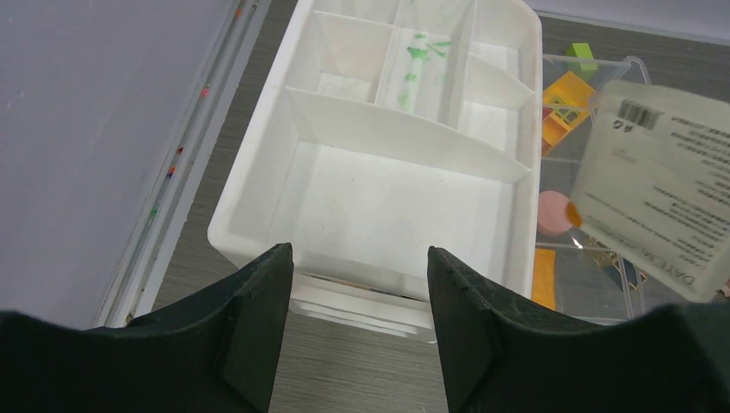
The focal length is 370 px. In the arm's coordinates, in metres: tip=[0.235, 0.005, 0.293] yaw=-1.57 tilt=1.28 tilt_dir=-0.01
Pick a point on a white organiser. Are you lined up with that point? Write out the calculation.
White organiser: pixel (386, 167)
Where the gripper would land, going straight down: (356, 273)
Offset right in the image ≈ 0.020 m
Offset up in the image ≈ 0.083 m
Image right, in the arm's axes = (cos(yaw), sin(yaw)) = (cos(-1.57), sin(-1.57)) = (0.001, -1.000)
Image up, in the arm's axes = (-sin(yaw), cos(yaw)) = (1.000, 0.001)
Move = offset right × image right + offset up × image up = 0.020 × (0.001, -1.000) + 0.083 × (1.000, 0.001) = (0.083, -0.020) m
Goal = tip + move = (0.235, 0.005) + (0.083, -0.020) = (0.318, -0.015) m
Distance to move = √(0.083² + (-0.020)²) = 0.085 m
Lined up (within 0.02 m)? 0.085 ≥ 0.02, so no
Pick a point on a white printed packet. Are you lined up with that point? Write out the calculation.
White printed packet: pixel (650, 197)
Where the gripper would land, going straight down: (356, 273)
Offset right in the image ≈ 0.174 m
Offset up in the image ≈ 0.051 m
Image right, in the arm's axes = (cos(yaw), sin(yaw)) = (cos(-1.57), sin(-1.57)) = (0.001, -1.000)
Image up, in the arm's axes = (-sin(yaw), cos(yaw)) = (1.000, 0.001)
Move = offset right × image right + offset up × image up = 0.174 × (0.001, -1.000) + 0.051 × (1.000, 0.001) = (0.051, -0.174) m
Goal = tip + move = (0.235, 0.005) + (0.051, -0.174) = (0.286, -0.169) m
Distance to move = √(0.051² + (-0.174)²) = 0.181 m
Lined up (within 0.02 m)? 0.181 ≥ 0.02, so no
